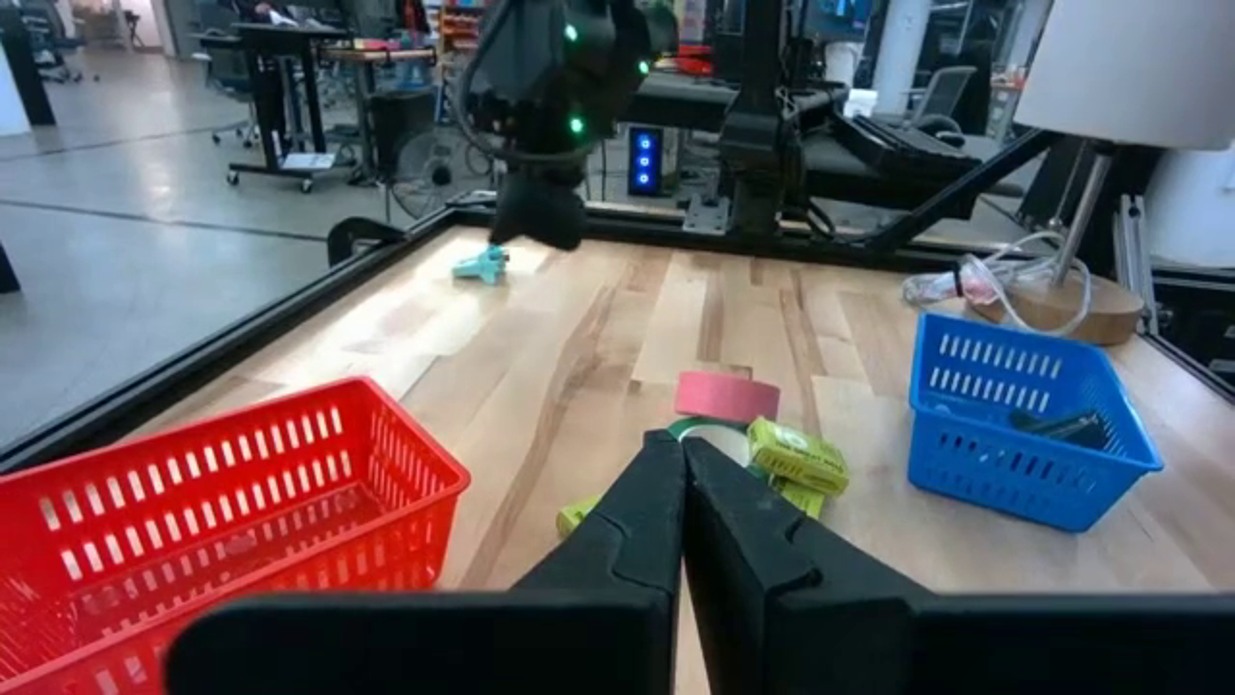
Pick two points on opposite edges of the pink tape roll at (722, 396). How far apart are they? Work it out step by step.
Physical span ≈ 5.5 cm
Opposite edges: (678, 390), (775, 405)
Span in pixels = sqrt((775 - 678)^2 + (405 - 390)^2) = 98 px
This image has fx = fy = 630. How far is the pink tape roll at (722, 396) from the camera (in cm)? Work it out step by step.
Depth = focal length * physical span / span in pixels = 630 * 5.5 / 98 = 35.4 cm
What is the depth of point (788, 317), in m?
0.579
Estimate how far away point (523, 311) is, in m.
0.552
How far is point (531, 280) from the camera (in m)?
0.617
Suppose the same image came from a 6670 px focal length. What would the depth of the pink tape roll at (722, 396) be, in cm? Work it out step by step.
Depth = focal length * physical span / span in pixels = 6670 * 5.5 / 98 = 374.3 cm
